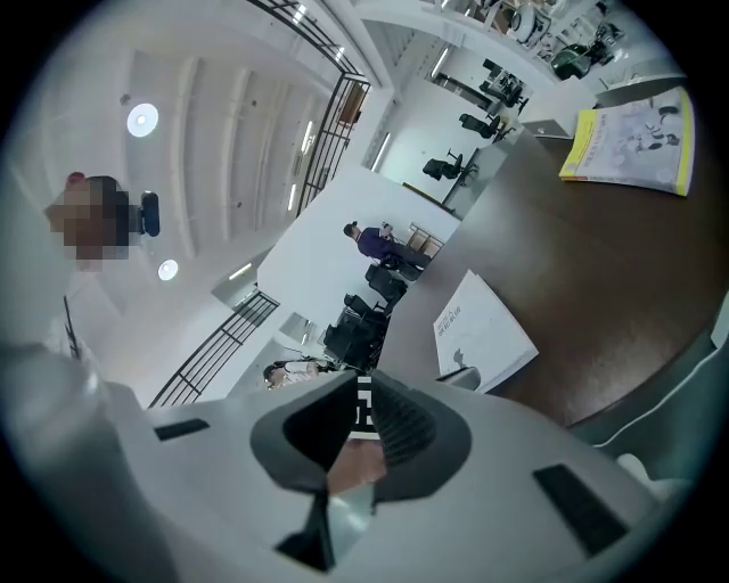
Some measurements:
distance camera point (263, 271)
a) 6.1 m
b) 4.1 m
b

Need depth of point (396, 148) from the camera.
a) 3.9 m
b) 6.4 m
a

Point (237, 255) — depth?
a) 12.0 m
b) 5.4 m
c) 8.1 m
b

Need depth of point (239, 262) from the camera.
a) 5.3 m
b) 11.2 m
a

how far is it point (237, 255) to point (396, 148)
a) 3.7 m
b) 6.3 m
b

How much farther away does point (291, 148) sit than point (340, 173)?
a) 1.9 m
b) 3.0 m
b

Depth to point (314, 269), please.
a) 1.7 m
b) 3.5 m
b

